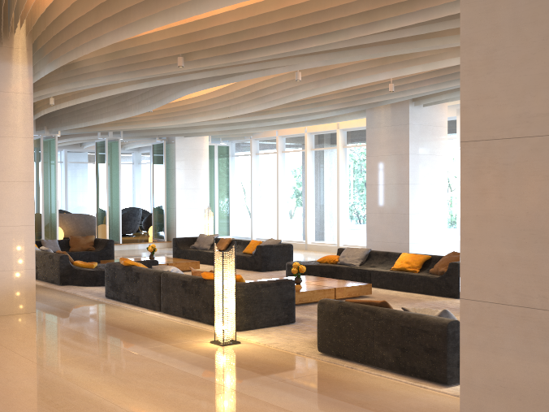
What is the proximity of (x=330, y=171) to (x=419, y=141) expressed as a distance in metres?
5.81

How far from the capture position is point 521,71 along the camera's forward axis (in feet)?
8.78

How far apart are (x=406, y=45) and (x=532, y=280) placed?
6991 millimetres

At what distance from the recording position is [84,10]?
8223 millimetres

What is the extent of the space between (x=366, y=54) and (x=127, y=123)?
1107 centimetres

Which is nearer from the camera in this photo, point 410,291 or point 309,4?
point 309,4

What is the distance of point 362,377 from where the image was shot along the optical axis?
6.58 metres

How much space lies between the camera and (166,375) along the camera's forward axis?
21.8 feet

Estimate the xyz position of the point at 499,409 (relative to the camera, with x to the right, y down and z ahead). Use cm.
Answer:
(86, 77, 277)

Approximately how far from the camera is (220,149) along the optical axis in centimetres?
2429

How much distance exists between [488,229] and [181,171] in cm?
2039

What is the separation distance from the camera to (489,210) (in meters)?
2.79

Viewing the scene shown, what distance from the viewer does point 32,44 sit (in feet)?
34.7

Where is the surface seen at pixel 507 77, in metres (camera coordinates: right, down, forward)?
(0.87, -0.48, 2.72)

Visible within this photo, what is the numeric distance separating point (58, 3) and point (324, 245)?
13407 millimetres

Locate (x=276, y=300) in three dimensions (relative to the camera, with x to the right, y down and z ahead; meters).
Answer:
(0.02, 1.18, 8.99)

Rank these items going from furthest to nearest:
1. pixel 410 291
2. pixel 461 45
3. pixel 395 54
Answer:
pixel 410 291 > pixel 395 54 > pixel 461 45

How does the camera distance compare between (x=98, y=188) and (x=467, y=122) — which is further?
(x=98, y=188)

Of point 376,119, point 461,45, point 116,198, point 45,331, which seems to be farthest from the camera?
point 116,198

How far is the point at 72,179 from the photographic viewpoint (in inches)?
1124

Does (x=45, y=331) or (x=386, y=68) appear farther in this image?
(x=386, y=68)

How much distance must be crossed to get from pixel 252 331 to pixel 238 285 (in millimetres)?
586

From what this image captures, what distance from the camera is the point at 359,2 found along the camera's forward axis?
7.97 metres
